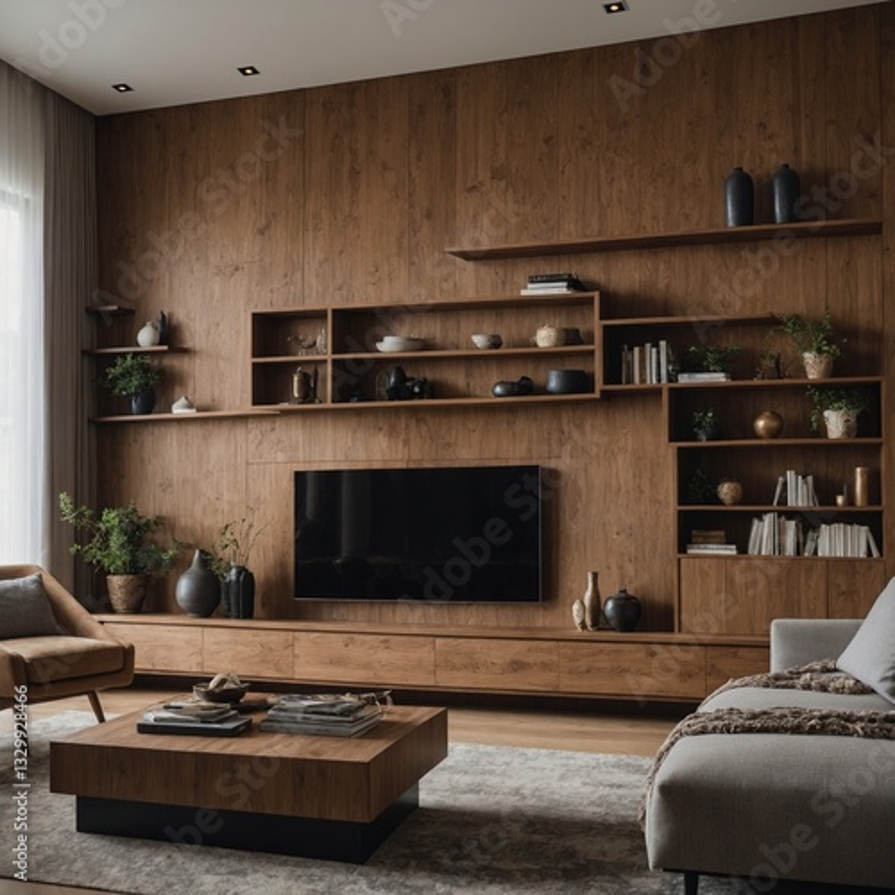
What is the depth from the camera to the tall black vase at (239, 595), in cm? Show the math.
Edge pixels: (241, 565), (241, 619)
True size parallel to the image plane ≈ 28.5 cm
Apparent size = 619 − 565 = 54 px
Focal length ≈ 1110 px
Depth = focal length × true size ÷ apparent size = 1110 × 28.5 ÷ 54 = 585.8 cm
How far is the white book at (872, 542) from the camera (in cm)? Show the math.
Edge pixels: (867, 527), (877, 557)
True size parallel to the image plane ≈ 14.2 cm
Apparent size = √((877 − 867)² + (557 − 527)²) = 32 px
Depth = focal length × true size ÷ apparent size = 1110 × 14.2 ÷ 32 = 492.6 cm
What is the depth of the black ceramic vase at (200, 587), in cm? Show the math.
Edge pixels: (197, 548), (197, 617)
True size parallel to the image plane ≈ 36.4 cm
Apparent size = 617 − 548 = 69 px
Depth = focal length × true size ÷ apparent size = 1110 × 36.4 ÷ 69 = 585.6 cm
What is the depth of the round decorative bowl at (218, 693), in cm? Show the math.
Edge pixels: (193, 692), (245, 693)
True size parallel to the image plane ≈ 17.3 cm
Apparent size = √((245 − 193)² + (693 − 692)²) = 52 px
Depth = focal length × true size ÷ apparent size = 1110 × 17.3 ÷ 52 = 369.3 cm
